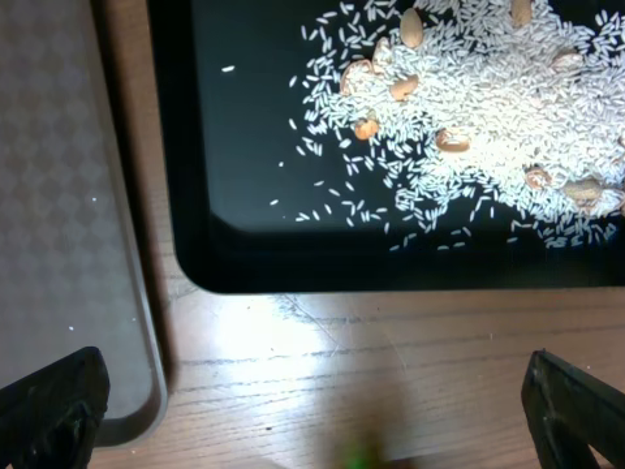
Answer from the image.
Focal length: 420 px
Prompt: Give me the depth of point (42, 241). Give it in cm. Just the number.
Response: 26

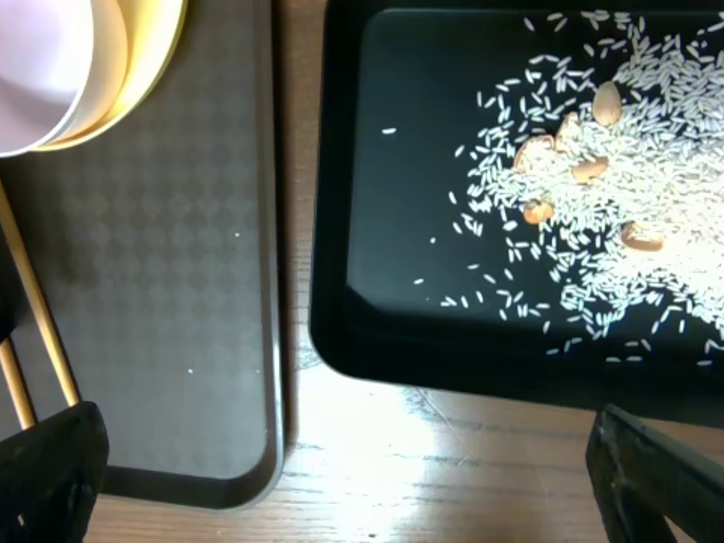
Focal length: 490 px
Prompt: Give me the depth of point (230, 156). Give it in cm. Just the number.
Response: 26

